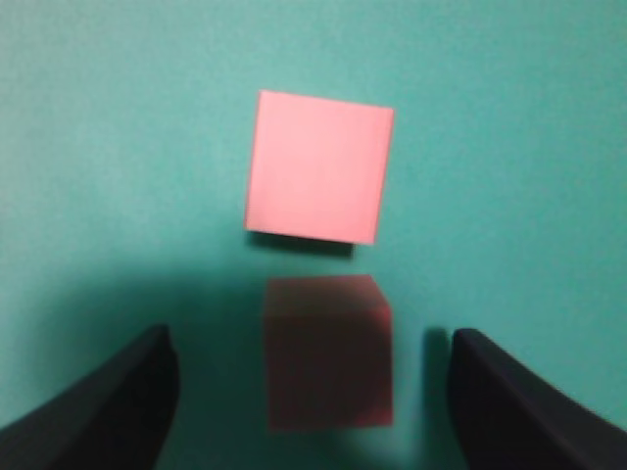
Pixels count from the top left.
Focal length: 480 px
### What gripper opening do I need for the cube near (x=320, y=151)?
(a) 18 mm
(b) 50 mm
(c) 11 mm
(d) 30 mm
(d)

